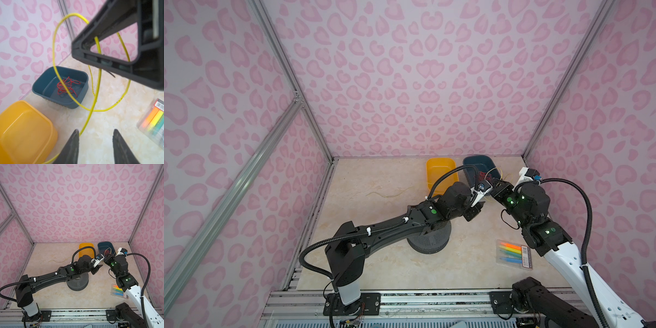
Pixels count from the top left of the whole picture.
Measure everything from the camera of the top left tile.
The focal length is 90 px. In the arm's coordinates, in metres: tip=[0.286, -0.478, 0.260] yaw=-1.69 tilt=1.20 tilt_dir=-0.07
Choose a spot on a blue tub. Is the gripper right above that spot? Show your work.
Blue tub: at (58, 102)
Going straight down, the gripper lands at: (106, 158)
Error right in the picture: about -0.159 m
Error up in the picture: about 0.152 m
Picture right, in the arm's axes = (cos(yaw), sin(yaw)) = (cos(-1.69), sin(-1.69)) = (-0.119, -0.993)
Picture up, in the arm's axes = (-sin(yaw), cos(yaw)) = (0.993, -0.119)
Move = error right * picture right + error up * picture up = -0.159 * (-0.119, -0.993) + 0.152 * (0.993, -0.119) = (0.170, 0.140) m
Goal = tip + move = (0.286, -0.478) + (0.170, 0.140) = (0.456, -0.338) m
Length of the move = sqrt(0.170^2 + 0.140^2) = 0.220 m
Lined up (within 0.02 m)? 0.220 >= 0.02, so no
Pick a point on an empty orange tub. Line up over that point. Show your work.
Empty orange tub: at (17, 135)
Going straight down, the gripper lands at: (106, 158)
Error right in the picture: about -0.335 m
Error up in the picture: about 0.075 m
Picture right, in the arm's axes = (cos(yaw), sin(yaw)) = (cos(-1.69), sin(-1.69)) = (-0.119, -0.993)
Picture up, in the arm's axes = (-sin(yaw), cos(yaw)) = (0.993, -0.119)
Move = error right * picture right + error up * picture up = -0.335 * (-0.119, -0.993) + 0.075 * (0.993, -0.119) = (0.114, 0.324) m
Goal = tip + move = (0.286, -0.478) + (0.114, 0.324) = (0.400, -0.154) m
Length of the move = sqrt(0.114^2 + 0.324^2) = 0.343 m
Already lined up (within 0.02 m)? 0.343 >= 0.02, so no
